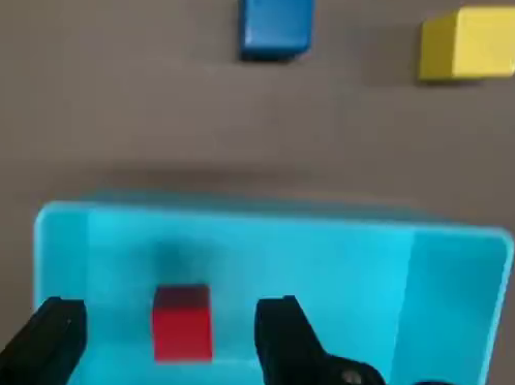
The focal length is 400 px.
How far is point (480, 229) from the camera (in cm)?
27.2
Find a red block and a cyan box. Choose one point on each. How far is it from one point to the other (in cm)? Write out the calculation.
Red block: at (180, 321), depth ≈ 31.8 cm
Cyan box: at (444, 257), depth ≈ 32.9 cm
Difference in the image plane ≈ 22.3 cm
Depth difference = 32.9 - 31.8 = 1.1 cm
Straight-line distance = √(difference in the image plane² + depth difference²) = √(22.3² + 1.1²) = 22.3 cm
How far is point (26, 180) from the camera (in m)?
0.351
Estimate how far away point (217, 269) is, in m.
0.367
